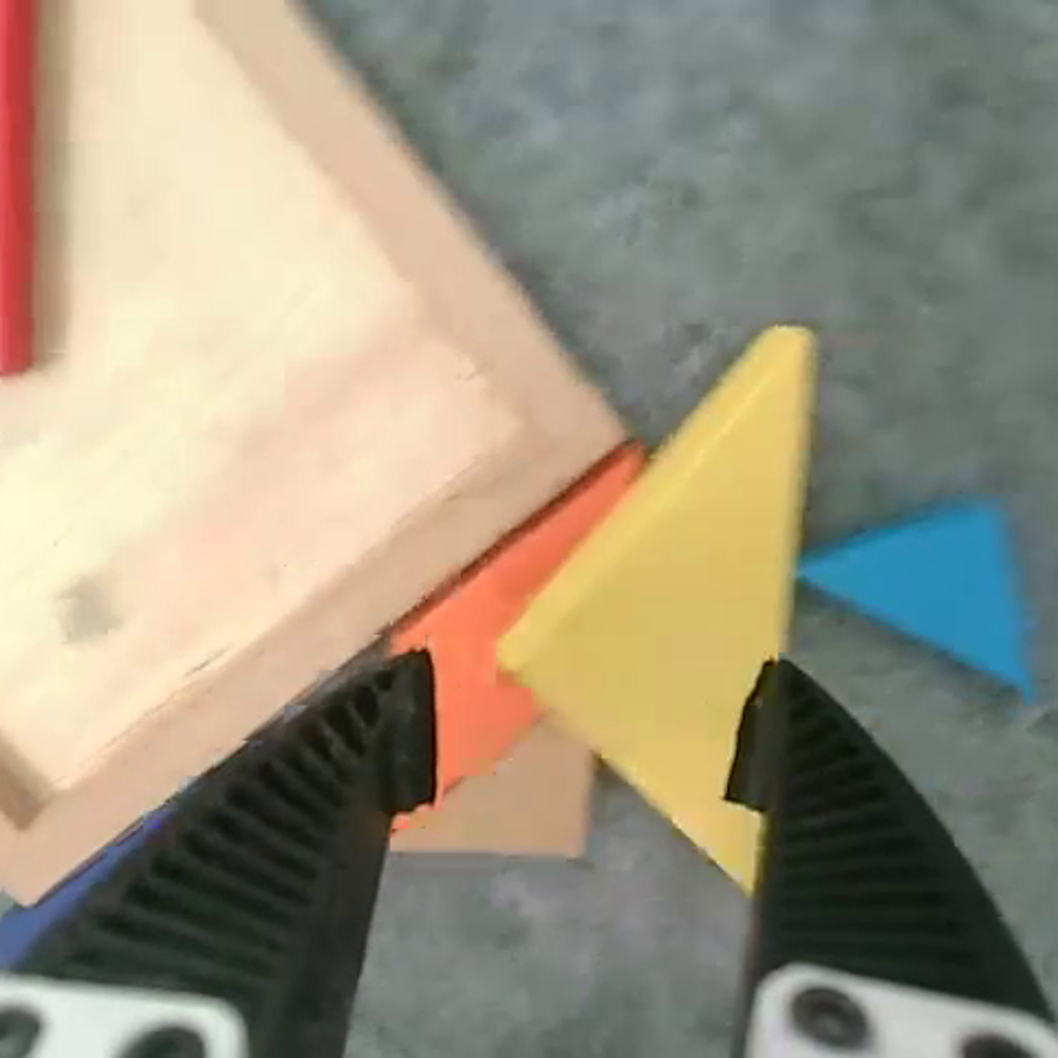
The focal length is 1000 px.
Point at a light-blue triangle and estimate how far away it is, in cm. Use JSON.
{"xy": [929, 585], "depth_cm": 16.4}
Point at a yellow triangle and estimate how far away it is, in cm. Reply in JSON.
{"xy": [673, 585], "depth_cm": 15.1}
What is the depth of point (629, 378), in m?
0.161
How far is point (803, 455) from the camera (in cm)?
16.6
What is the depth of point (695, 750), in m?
0.161
